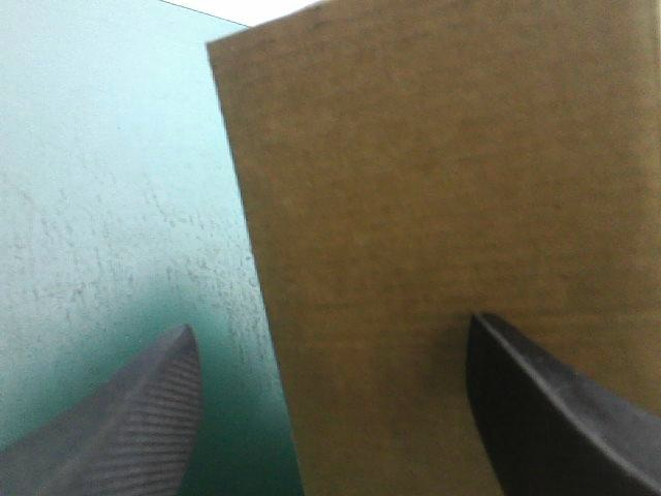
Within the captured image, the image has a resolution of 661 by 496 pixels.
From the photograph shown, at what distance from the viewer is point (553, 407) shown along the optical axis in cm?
7.9

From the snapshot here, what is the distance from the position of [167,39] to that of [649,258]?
540 millimetres

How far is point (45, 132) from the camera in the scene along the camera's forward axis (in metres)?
0.412

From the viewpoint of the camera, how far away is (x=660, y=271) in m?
0.105

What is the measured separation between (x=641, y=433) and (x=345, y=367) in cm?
7.8

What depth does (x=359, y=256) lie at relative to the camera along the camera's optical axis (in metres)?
0.129

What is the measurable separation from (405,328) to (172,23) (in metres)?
0.534

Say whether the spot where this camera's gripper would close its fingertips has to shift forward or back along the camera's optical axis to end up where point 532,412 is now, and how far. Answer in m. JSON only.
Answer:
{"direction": "back", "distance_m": 0.033}

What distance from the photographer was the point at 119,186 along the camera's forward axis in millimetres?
433

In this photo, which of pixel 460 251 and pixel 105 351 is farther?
pixel 105 351

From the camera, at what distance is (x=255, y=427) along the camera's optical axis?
0.426 meters

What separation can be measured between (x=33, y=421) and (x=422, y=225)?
1.032 ft

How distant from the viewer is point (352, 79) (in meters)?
0.119

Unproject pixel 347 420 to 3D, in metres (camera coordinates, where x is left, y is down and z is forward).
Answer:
(-0.006, 0.054, 0.141)

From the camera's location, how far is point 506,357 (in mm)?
96

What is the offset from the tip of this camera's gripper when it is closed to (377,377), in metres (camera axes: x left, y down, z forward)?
(-0.012, 0.009, 0.015)

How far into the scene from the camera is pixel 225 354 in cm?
43.1

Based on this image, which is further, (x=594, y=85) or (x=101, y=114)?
(x=101, y=114)

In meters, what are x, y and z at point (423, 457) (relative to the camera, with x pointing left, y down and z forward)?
(-0.025, 0.061, 0.134)

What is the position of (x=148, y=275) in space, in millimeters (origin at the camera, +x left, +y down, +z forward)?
(144, 43, 414)

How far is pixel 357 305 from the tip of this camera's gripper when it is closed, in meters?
0.017

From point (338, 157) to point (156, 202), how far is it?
1.176ft

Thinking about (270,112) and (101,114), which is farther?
(101,114)

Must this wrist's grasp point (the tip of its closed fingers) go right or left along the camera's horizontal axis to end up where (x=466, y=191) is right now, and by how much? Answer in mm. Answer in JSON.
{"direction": "right", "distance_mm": 30}

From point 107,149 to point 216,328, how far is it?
0.180m
